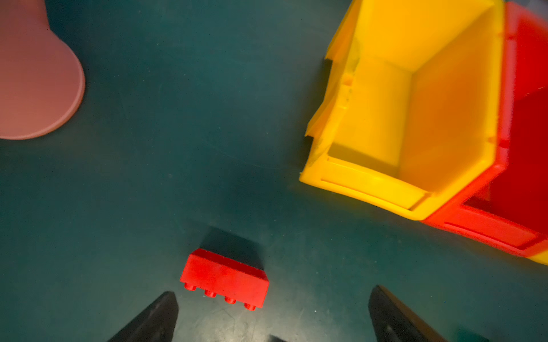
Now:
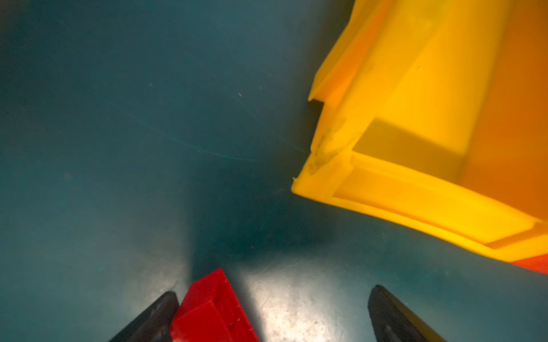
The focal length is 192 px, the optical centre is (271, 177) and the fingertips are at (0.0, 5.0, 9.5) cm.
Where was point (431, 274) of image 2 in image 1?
[389, 242]
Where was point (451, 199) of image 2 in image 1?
[379, 179]
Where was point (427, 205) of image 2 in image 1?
[370, 185]
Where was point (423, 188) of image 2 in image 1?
[364, 172]
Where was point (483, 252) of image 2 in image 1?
[406, 214]
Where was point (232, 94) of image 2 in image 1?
[263, 133]
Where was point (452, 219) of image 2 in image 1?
[384, 190]
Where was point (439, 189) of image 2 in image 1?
[372, 173]
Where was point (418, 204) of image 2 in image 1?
[364, 182]
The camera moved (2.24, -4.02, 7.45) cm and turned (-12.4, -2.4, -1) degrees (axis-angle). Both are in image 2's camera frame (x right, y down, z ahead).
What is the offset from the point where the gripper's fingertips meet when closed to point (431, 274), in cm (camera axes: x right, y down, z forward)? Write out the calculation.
In image 1: (389, 242)
Lens distortion: small
With the camera's turn undone = (389, 242) rotated by (12.4, 2.4, 1) degrees = (393, 201)
Shift in y = 201 − 274 = -73 px
Pixels from centre = 201 − 177 = 24 px
Depth = (focal length × move down − pixels from centre × move ahead) ÷ shift = (192 × (-4.02) − 24 × 7.45) ÷ (-73) = (-771.84 − 178.8) ÷ (-73) = -950.64 ÷ (-73) = 13.0 cm
Right of the camera ≈ 10.9 cm
Down from the camera ≈ 6.1 cm
From the fingertips = (right, down, depth) − fingertips = (10.9, 6.1, 13.0) − (0.0, 5.0, 9.5) = (10.9, 1.1, 3.5) cm
Between the fingers? no
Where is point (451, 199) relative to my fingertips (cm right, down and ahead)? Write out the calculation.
In image 1: (379, 179)
Lens distortion: small
With the camera's turn undone = (379, 179) rotated by (12.4, 2.4, 1) degrees = (393, 138)
Shift in y = 138 − 199 = -61 px
Pixels from centre = 138 − 177 = -39 px
Depth = (focal length × move down − pixels from centre × move ahead) ÷ shift = (192 × (-4.02) − (-39) × 7.45) ÷ (-61) = (-771.84 − (-290.55)) ÷ (-61) = -481.29 ÷ (-61) = 7.9 cm
Right of the camera = (x − centre x) × depth ÷ focal length = (451 − 271) × 7.9 ÷ 192 = 7.4 cm
Down from the camera = (y − centre y) × depth ÷ focal length = (199 − 177) × 7.9 ÷ 192 = 0.9 cm
From the fingertips = (right, down, depth) − fingertips = (7.4, 0.9, 7.9) − (0.0, 5.0, 9.5) = (7.4, -4.1, -1.6) cm
Between the fingers? no
